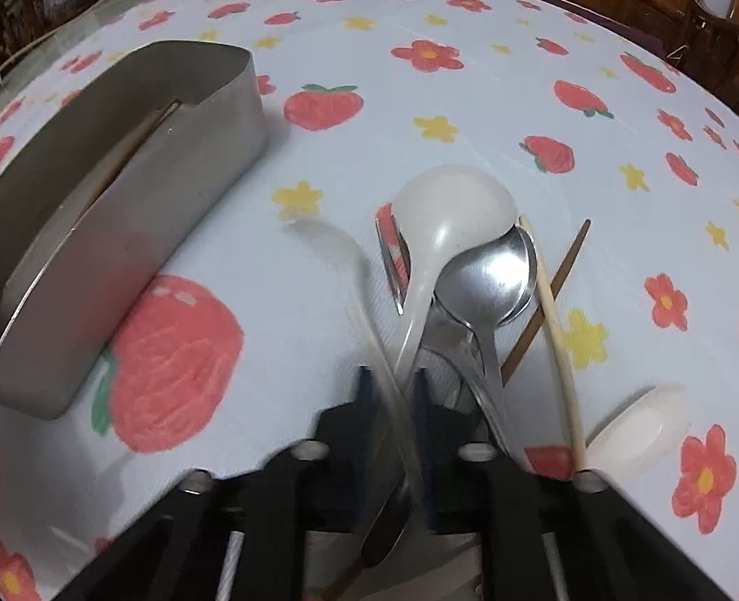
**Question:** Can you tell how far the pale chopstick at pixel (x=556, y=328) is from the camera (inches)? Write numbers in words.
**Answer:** Six inches

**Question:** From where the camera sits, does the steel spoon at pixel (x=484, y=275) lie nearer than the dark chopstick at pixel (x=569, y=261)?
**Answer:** Yep

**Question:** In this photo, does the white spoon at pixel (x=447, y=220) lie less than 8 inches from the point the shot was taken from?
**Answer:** Yep

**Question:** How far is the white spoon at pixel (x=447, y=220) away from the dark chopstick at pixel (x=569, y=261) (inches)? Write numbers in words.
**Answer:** Three inches

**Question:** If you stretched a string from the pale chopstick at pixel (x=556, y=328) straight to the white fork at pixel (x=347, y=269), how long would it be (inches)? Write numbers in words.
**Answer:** Four inches

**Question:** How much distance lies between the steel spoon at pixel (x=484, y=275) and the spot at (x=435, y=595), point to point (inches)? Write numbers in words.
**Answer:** Five inches

